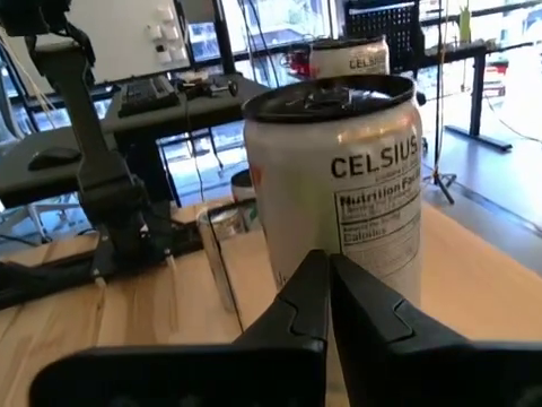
Locate a can and estimate the distance from the camera (inches).
column 378, row 244, 4 inches
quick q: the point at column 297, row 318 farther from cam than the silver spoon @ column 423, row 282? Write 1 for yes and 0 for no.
I don't see a silver spoon.
